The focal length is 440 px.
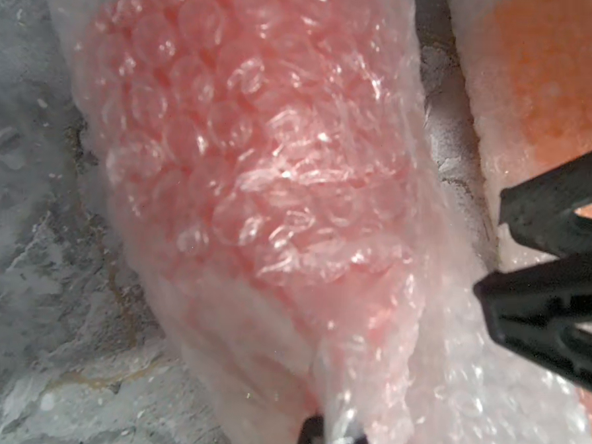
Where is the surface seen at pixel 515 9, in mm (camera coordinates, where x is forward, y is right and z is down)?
(163, 86, -78)

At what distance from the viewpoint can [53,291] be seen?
0.169 metres

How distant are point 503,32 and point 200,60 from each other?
135mm

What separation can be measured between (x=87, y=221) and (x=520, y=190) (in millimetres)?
149

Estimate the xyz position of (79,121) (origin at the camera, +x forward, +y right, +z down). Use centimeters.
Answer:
(17.5, -8.1, -3.6)

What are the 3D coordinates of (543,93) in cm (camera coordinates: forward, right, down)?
(15.9, 9.5, -4.6)

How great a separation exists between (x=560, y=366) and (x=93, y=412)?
0.502 ft

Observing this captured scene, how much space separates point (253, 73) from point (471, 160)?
160mm

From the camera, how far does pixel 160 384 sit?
0.574 feet

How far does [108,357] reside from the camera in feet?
0.563

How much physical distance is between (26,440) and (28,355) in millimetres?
26

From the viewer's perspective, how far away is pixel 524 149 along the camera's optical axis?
0.166 m

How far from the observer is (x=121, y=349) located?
173mm

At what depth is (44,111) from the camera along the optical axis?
0.567ft

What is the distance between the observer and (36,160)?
171 mm

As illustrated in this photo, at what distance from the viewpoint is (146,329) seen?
0.574ft

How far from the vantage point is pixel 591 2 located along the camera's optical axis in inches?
5.96
